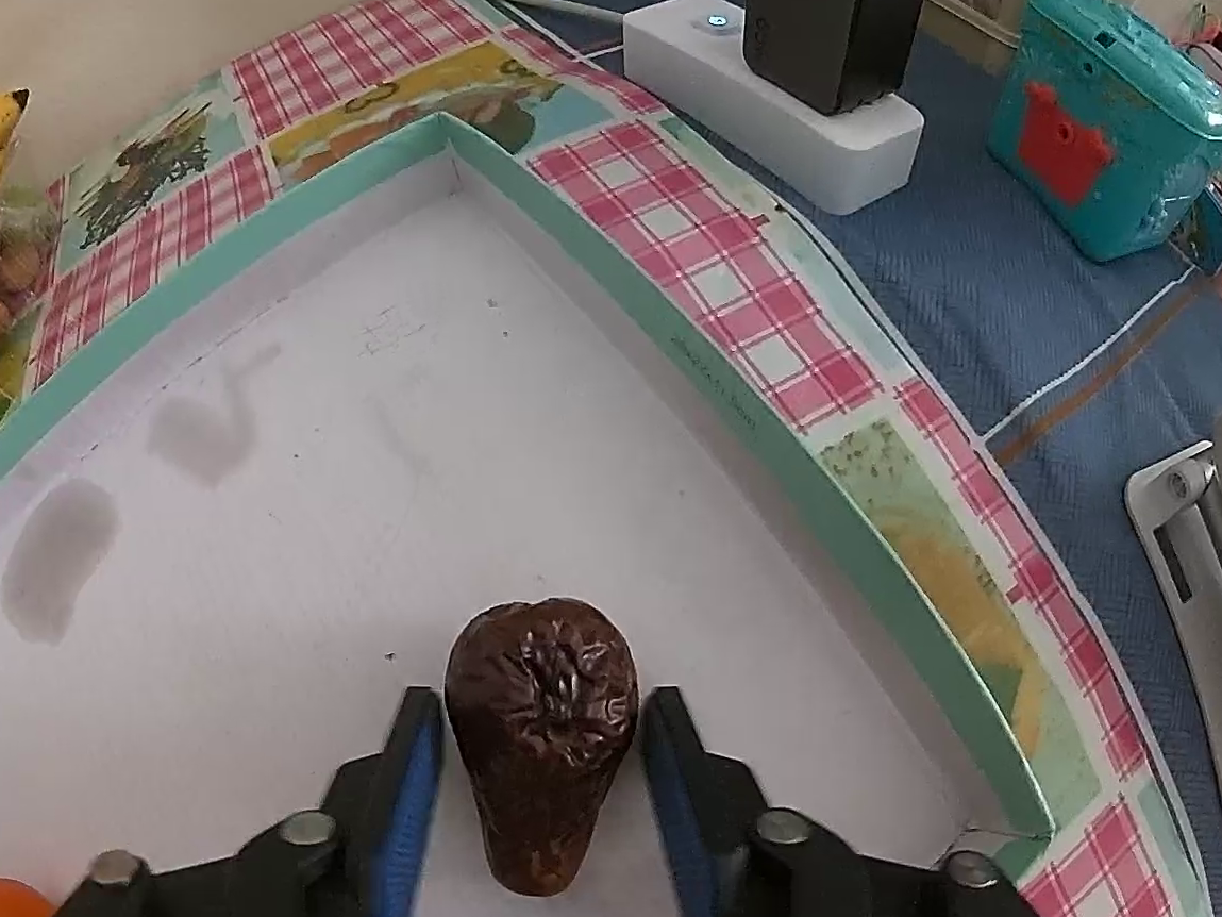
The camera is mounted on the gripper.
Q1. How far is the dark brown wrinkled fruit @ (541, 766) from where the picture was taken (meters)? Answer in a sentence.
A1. Relative to the camera, the dark brown wrinkled fruit @ (541, 766) sits at a depth of 0.104 meters.

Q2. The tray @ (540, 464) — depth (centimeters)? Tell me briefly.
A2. The tray @ (540, 464) sits 14.9 centimeters from the camera.

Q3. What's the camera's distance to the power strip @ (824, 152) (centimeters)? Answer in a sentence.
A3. In this image, the depth of the power strip @ (824, 152) is roughly 15.9 centimeters.

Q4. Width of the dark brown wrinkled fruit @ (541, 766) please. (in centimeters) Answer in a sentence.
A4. For the dark brown wrinkled fruit @ (541, 766), the width is 3.1 centimeters.

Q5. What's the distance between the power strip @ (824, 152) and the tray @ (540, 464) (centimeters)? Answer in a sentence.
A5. The vector from the power strip @ (824, 152) to the tray @ (540, 464) has a length of 13.2 centimeters.

